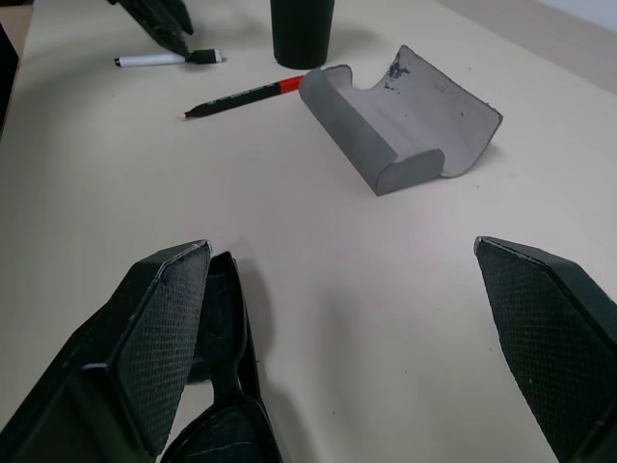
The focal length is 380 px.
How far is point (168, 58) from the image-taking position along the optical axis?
407 millimetres

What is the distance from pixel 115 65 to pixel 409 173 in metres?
0.340

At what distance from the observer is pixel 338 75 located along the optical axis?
358 mm

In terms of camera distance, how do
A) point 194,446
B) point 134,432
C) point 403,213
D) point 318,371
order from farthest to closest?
point 403,213 → point 318,371 → point 194,446 → point 134,432

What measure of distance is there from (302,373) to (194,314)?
0.389 ft

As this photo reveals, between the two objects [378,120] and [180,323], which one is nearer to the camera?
[180,323]

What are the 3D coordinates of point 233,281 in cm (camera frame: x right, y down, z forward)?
(-3.7, 2.7, 20.3)

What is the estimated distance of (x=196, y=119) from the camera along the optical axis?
345 mm

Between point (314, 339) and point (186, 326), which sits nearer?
point (186, 326)

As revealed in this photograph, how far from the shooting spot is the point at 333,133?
31.3 cm

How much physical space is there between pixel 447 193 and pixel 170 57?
32.2cm

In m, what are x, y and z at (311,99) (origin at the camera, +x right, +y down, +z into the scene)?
(0.008, -0.116, 0.335)

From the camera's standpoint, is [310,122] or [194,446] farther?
[310,122]

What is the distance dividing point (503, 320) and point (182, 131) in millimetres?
306

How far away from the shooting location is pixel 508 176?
0.304 metres

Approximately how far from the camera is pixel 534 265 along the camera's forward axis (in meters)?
0.076

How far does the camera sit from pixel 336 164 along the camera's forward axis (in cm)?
30.6

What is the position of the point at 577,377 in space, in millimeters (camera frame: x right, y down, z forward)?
(46, 25, 63)

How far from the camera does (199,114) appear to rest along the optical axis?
34.1cm

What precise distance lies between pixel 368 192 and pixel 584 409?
9.09 inches

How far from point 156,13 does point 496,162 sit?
0.340 m

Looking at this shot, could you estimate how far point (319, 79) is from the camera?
324 millimetres

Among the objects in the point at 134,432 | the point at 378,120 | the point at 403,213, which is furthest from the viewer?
the point at 378,120
